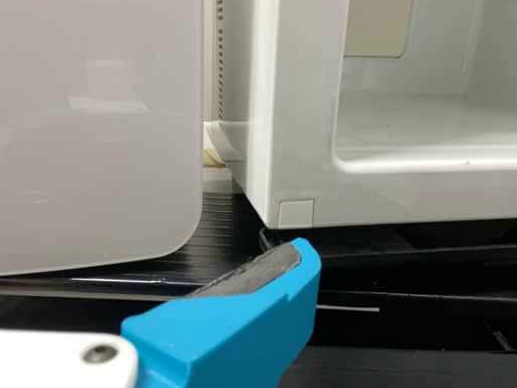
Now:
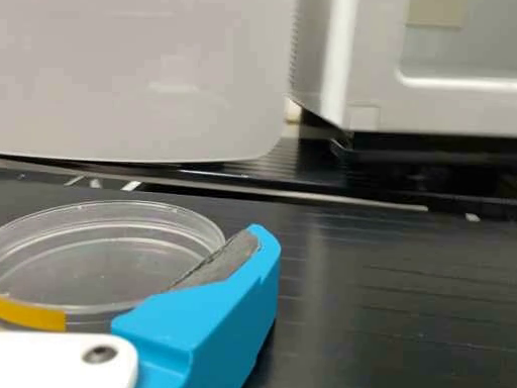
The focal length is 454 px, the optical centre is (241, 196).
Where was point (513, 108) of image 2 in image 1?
[470, 189]
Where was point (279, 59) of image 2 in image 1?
[185, 143]
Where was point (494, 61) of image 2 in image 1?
[436, 91]
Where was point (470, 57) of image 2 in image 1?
[411, 88]
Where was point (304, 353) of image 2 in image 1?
out of view
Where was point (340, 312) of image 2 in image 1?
out of view
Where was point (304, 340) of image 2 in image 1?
out of view
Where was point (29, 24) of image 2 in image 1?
out of view
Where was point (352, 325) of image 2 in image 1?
out of view
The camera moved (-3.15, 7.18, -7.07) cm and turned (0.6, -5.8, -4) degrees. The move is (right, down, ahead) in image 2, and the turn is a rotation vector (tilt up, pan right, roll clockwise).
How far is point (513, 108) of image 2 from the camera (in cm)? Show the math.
In image 1: (470, 189)
Lens distortion: small
Without the rotation = (470, 189) rotated by (-0.6, 5.8, 4) degrees = (531, 212)
Shift in y = 212 - 108 = 104 px
Pixels from centre = 212 - 196 = 16 px
Depth = (focal length * move down - pixels from centre * move ahead) / shift = (454 * 7.18 - 16 * (-7.07)) / 104 = (3259.72 - (-113.12)) / 104 = 3372.84 / 104 = 32.4 cm
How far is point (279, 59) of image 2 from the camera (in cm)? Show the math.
In image 1: (185, 143)
Lens distortion: small
Without the rotation = (185, 143) rotated by (-0.6, 5.8, 4) degrees = (235, 146)
Shift in y = 146 - 59 = 87 px
Pixels from centre = 146 - 196 = -50 px
Depth = (focal length * move down - pixels from centre * move ahead) / shift = (454 * 7.18 - (-50) * (-7.07)) / 87 = (3259.72 - 353.5) / 87 = 2906.22 / 87 = 33.4 cm
